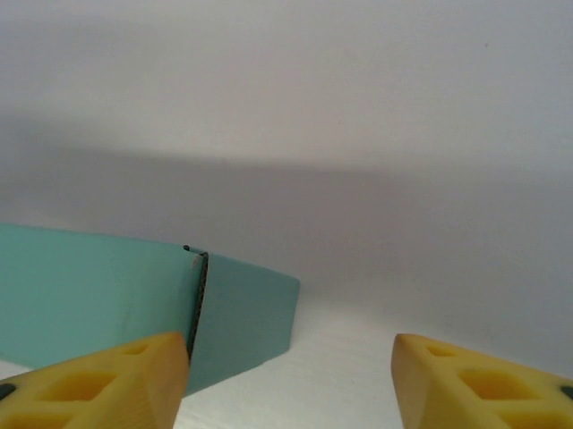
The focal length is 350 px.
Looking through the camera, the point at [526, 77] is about 183 millimetres away.
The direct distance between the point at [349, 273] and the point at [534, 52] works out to 154 millimetres.
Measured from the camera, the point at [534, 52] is 185 millimetres away.
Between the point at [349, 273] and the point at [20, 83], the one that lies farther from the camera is the point at [20, 83].
